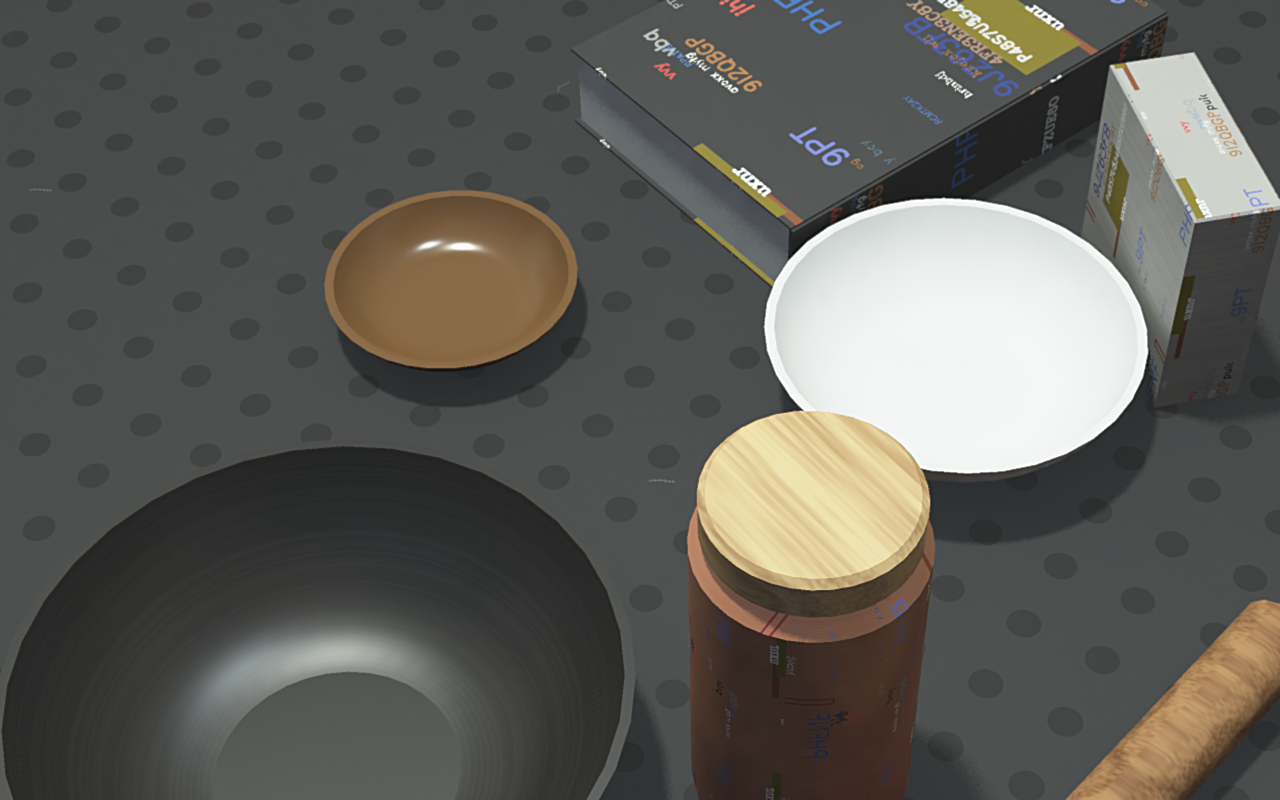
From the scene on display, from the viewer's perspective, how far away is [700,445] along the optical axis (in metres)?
0.733

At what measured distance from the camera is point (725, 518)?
0.548 meters

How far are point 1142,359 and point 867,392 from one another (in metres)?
0.091

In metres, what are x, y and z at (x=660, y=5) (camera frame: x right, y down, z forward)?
(0.008, -0.149, 0.834)

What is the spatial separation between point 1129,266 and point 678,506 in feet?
0.566

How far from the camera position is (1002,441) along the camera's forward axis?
72.5 centimetres

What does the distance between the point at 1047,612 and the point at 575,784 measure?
0.165m

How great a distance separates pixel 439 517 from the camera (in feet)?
2.206

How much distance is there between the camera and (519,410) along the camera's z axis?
746mm

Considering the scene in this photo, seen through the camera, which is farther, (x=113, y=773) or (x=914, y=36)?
(x=914, y=36)

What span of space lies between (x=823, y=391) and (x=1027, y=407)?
6.8 cm

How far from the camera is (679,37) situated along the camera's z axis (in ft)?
2.693

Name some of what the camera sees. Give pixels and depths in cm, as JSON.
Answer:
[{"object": "bowl", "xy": [451, 280], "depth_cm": 78.3}, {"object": "jar", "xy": [807, 611], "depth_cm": 54.1}]

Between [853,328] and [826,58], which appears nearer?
[853,328]

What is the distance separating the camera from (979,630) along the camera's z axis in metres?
0.680

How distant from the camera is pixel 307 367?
762mm

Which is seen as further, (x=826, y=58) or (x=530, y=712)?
(x=826, y=58)

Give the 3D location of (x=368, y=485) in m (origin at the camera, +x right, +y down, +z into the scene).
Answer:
(-0.083, 0.026, 0.674)
